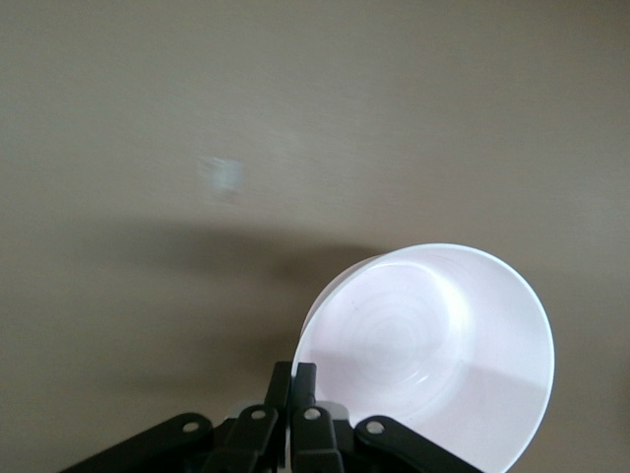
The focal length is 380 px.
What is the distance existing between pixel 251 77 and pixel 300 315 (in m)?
0.164

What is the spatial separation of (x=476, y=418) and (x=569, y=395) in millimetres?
183

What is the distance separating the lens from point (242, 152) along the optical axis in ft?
0.828

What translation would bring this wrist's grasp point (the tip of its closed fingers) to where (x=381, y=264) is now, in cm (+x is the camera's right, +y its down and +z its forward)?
(4.2, -5.0, 2.8)

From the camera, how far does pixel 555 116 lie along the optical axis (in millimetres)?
270

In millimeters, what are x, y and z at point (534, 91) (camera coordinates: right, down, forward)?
(152, -105, 267)

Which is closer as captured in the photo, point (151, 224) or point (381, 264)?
point (381, 264)

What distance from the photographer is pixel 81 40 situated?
0.234m

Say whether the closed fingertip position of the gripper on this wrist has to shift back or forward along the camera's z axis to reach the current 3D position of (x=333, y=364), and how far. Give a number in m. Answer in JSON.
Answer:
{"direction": "forward", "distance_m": 0.030}

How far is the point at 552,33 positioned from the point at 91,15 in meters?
0.304

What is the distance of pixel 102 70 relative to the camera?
0.779 ft

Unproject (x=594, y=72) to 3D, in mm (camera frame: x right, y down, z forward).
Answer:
(196, -120, 269)

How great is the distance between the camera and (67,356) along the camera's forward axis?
25.8cm

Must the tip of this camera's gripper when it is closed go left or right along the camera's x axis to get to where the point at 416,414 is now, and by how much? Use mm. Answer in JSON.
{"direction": "right", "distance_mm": 61}

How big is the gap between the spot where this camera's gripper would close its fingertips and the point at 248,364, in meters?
0.117

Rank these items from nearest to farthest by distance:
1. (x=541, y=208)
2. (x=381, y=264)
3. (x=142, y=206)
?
(x=381, y=264)
(x=142, y=206)
(x=541, y=208)

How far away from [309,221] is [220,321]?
9.4 cm

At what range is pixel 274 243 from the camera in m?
0.263

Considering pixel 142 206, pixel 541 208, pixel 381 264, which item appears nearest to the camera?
pixel 381 264

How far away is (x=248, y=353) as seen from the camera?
270 millimetres

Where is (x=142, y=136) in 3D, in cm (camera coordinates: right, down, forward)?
(-11.4, -6.7, 24.5)

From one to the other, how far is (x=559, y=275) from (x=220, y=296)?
251 millimetres

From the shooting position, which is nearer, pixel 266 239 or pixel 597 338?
pixel 266 239

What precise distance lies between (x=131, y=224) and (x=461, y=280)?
206mm

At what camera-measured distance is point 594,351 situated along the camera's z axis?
29.8 centimetres

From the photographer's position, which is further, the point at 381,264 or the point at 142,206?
the point at 142,206

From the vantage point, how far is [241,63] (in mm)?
245
